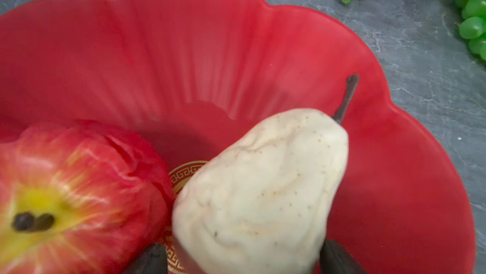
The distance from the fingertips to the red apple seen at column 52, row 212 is 66 millimetres.
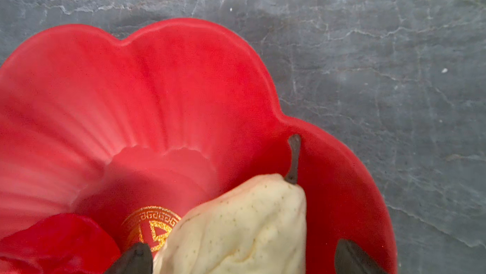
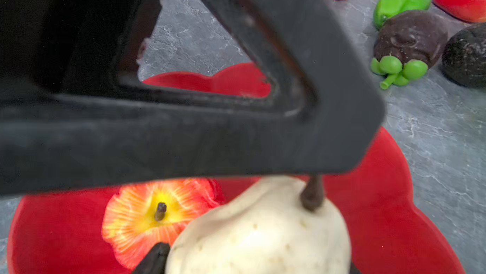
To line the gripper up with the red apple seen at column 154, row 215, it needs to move 45 millimetres to the left.
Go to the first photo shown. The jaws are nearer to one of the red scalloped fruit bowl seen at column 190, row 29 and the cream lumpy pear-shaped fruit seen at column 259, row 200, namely the cream lumpy pear-shaped fruit.
